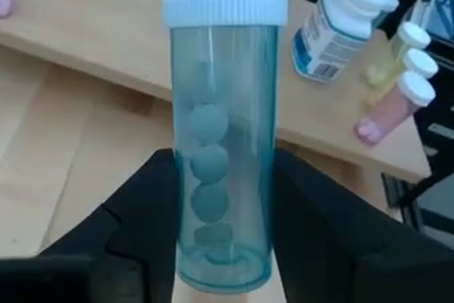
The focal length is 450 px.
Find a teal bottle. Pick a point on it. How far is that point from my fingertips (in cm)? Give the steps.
Where the fingertips would meet: at (218, 172), depth ~ 11.0 cm
Teal bottle: at (222, 139), depth ~ 8.9 cm
Forward = object depth - fingertip depth = 8.9 - 11.0 = -2.1 cm
Right of the fingertips ~ -0.1 cm
Down from the fingertips ~ -1.0 cm
Distance = sqrt(forward**2 + right**2 + down**2) = sqrt((-2.1)**2 + (-0.1)**2 + (-1.0)**2) = 2.3 cm
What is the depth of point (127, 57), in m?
0.323
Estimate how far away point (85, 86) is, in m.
0.351
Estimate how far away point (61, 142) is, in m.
0.310
